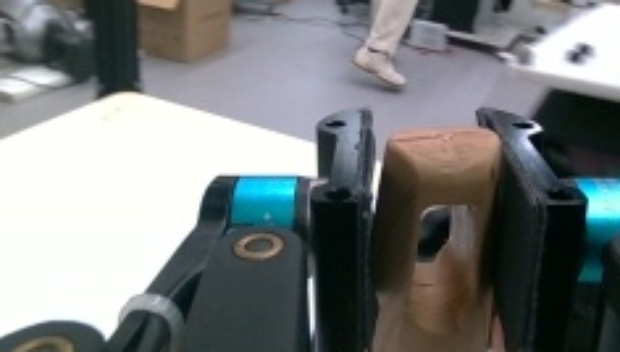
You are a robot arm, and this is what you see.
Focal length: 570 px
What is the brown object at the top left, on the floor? a cardboard box
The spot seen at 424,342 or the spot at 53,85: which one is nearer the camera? spot seen at 424,342
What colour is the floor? grey
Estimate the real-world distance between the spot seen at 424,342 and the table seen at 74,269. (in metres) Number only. 0.41
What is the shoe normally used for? protecting the foot while walking
